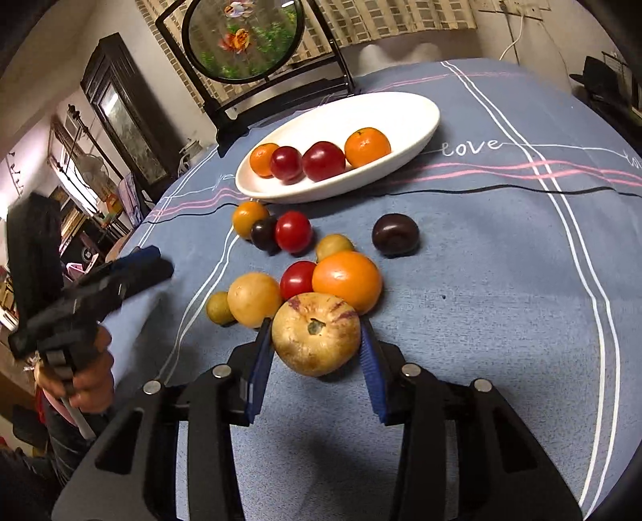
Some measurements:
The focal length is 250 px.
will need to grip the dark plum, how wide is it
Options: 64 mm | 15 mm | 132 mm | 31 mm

31 mm

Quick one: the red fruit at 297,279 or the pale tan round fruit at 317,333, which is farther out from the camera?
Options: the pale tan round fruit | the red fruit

the red fruit

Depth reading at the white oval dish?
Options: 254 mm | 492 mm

254 mm

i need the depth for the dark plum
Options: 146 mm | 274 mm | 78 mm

146 mm

